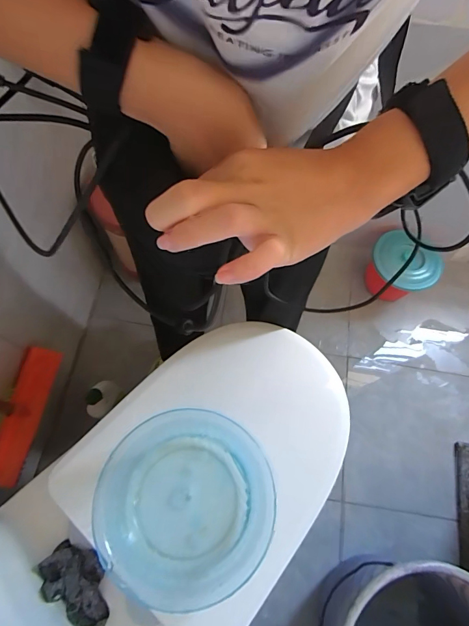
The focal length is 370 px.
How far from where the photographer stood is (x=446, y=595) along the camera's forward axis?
2.514ft

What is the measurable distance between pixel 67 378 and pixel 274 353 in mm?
700

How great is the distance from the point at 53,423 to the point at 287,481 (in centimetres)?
73.4

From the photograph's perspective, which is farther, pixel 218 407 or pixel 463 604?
pixel 463 604

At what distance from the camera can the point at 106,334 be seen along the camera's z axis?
1.122 meters

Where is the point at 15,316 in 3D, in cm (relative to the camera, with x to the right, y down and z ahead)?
(-46.6, 0.8, 80.4)

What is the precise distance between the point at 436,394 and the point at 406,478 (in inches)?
10.37

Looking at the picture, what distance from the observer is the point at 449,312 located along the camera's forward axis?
1229 mm

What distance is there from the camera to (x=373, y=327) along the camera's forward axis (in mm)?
1201

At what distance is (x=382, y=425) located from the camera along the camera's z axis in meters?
1.093

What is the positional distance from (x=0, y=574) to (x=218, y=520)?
0.990 feet

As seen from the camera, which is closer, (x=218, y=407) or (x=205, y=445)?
(x=205, y=445)

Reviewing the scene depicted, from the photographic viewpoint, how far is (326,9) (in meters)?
0.166

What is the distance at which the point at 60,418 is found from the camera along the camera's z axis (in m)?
1.055

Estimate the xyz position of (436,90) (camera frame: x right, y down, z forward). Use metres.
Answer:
(0.105, -0.116, 0.194)

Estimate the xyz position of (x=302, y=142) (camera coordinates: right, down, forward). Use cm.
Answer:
(5.3, -13.4, 29.3)

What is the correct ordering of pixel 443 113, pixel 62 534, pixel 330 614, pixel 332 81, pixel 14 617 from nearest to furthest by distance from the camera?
pixel 443 113, pixel 332 81, pixel 14 617, pixel 62 534, pixel 330 614

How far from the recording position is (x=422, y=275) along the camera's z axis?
44.44 inches

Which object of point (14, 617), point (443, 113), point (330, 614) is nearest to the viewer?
point (443, 113)

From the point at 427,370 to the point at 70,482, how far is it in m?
1.030

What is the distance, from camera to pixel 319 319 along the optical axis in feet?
3.926

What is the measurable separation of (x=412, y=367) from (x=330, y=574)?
2.039 ft

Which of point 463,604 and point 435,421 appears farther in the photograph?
point 435,421
